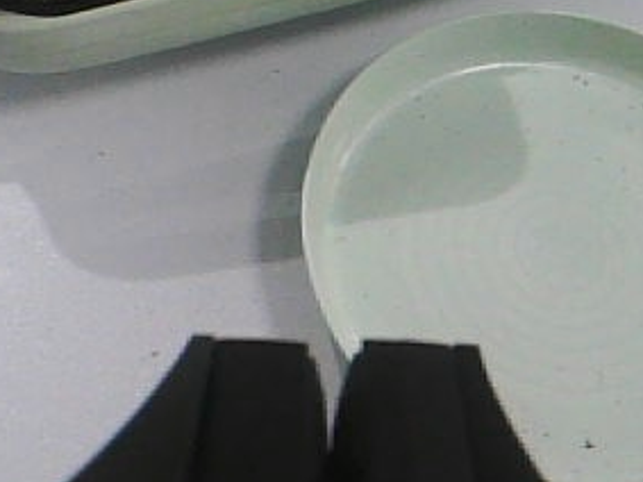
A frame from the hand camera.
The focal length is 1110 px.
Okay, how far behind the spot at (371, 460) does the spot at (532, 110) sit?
31.6 cm
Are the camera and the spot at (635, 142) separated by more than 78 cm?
no
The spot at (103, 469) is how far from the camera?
8.9 cm
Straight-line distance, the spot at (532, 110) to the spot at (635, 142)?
3.9 cm
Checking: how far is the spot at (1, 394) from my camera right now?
34.7 cm
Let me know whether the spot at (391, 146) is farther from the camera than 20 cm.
yes
